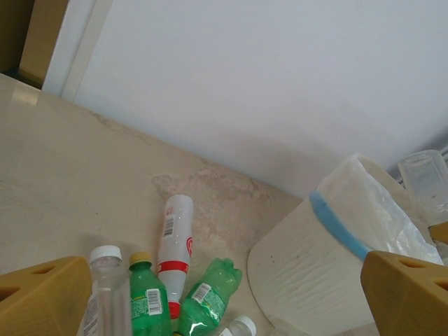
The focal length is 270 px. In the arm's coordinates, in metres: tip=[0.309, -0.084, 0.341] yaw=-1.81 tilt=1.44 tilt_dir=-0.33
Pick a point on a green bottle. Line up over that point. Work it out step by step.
Green bottle: pixel (151, 320)
Where the gripper would land: below the image
Error right in the image ≈ 0.082 m
Error up in the image ≈ 0.104 m
Image right, in the arm's axes = (cos(yaw), sin(yaw)) = (cos(-1.81), sin(-1.81)) = (-0.237, -0.972)
Image up, in the arm's axes = (-sin(yaw), cos(yaw)) = (0.972, -0.237)
Move = error right × image right + error up × image up = 0.082 × (-0.237, -0.972) + 0.104 × (0.972, -0.237) = (0.082, -0.104) m
Target = tip + move = (0.309, -0.084) + (0.082, -0.104) = (0.391, -0.188) m
Distance to move = √(0.082² + (-0.104)²) = 0.132 m
Lined up already (within 0.02 m)? 0.132 ≥ 0.02, so no
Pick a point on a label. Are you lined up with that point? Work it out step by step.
Label: pixel (207, 297)
Where the gripper would land: below the image
Error right in the image ≈ 0.161 m
Error up in the image ≈ 0.159 m
Image right, in the arm's axes = (cos(yaw), sin(yaw)) = (cos(-1.81), sin(-1.81)) = (-0.237, -0.972)
Image up, in the arm's axes = (-sin(yaw), cos(yaw)) = (0.972, -0.237)
Move = error right × image right + error up × image up = 0.161 × (-0.237, -0.972) + 0.159 × (0.972, -0.237) = (0.116, -0.194) m
Target = tip + move = (0.309, -0.084) + (0.116, -0.194) = (0.425, -0.278) m
Distance to move = √(0.116² + (-0.194)²) = 0.226 m
Lined up (within 0.02 m)? 0.226 ≥ 0.02, so no
